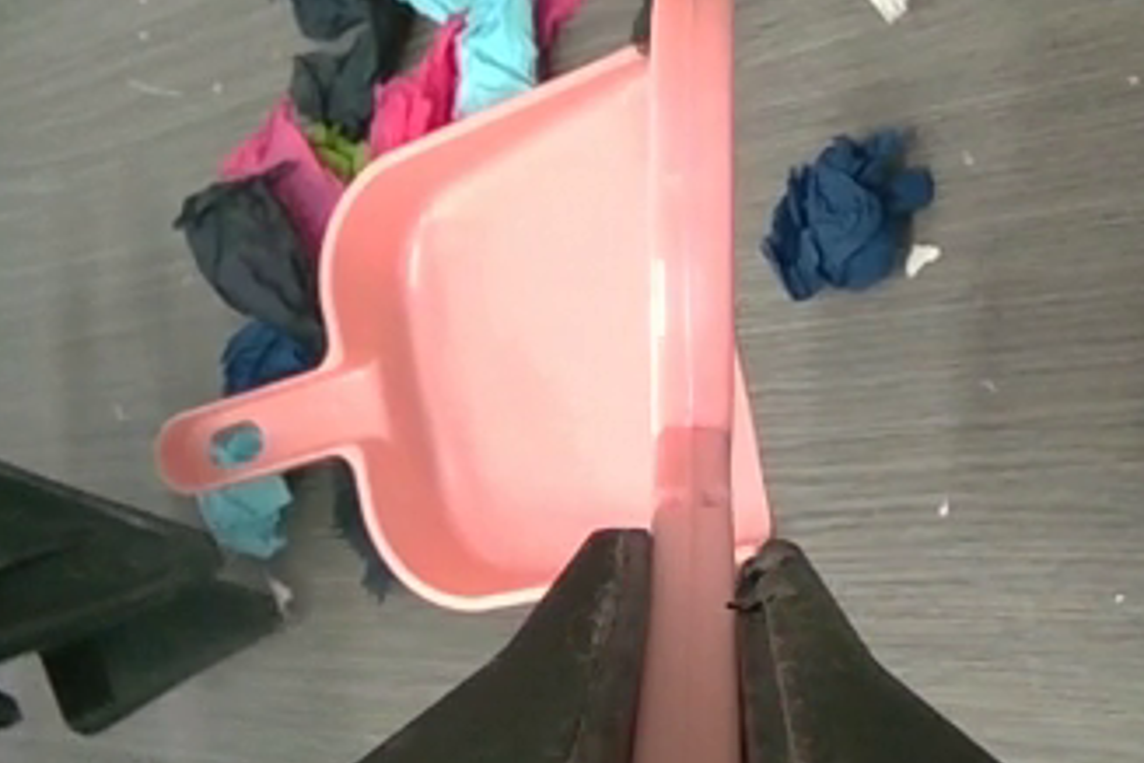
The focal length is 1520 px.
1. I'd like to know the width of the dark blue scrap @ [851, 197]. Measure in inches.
1.8 inches
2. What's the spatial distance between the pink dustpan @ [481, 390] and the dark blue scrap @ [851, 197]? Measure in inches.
6.1 inches
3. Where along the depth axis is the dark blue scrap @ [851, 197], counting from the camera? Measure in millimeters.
372 millimeters
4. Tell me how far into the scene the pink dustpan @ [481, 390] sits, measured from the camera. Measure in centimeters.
47.2 centimeters
